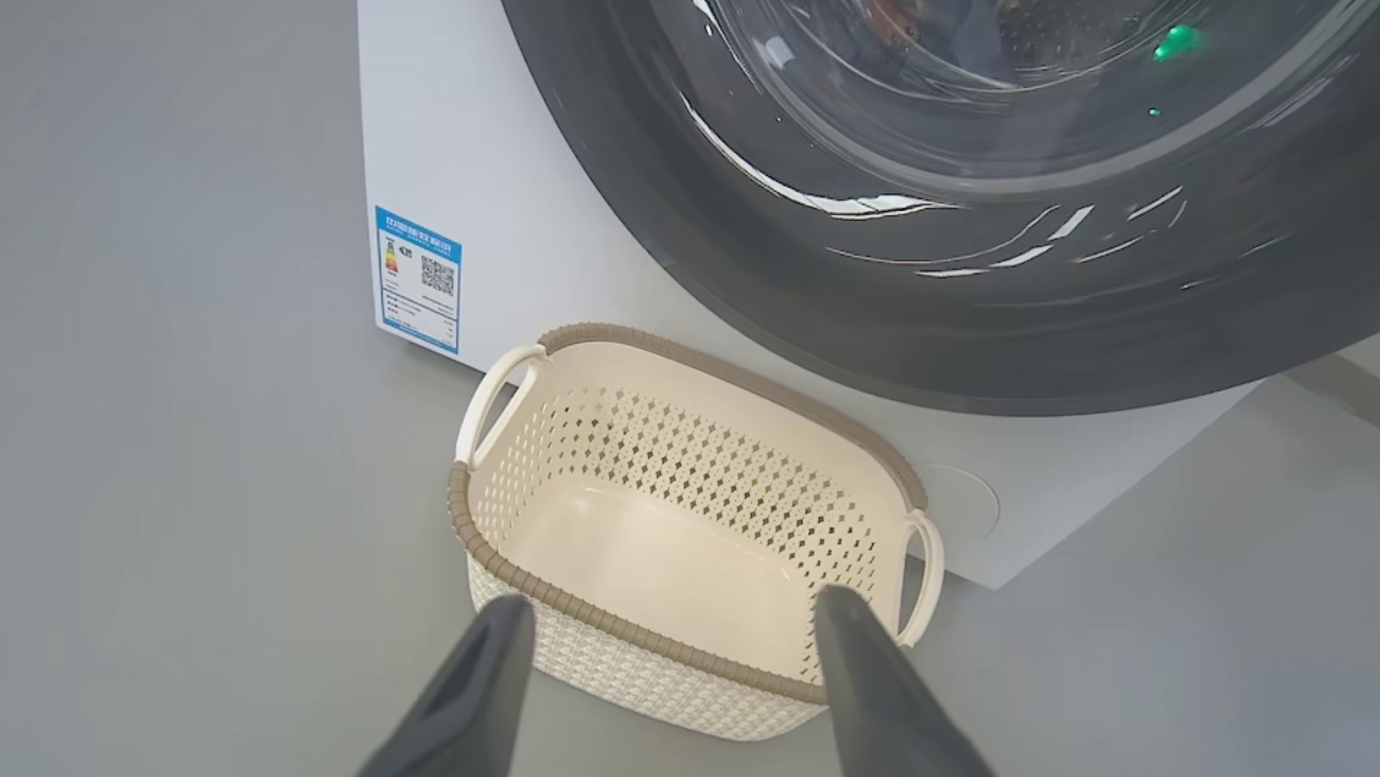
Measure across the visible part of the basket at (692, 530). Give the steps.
Physical size ≈ 22.8 cm
Edges: (624, 705), (753, 374)
Size in the image = √((753 - 624)² + (705 - 374)²) = 355 px
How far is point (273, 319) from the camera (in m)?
0.53
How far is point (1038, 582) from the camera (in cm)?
64.1
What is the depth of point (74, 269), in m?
0.49
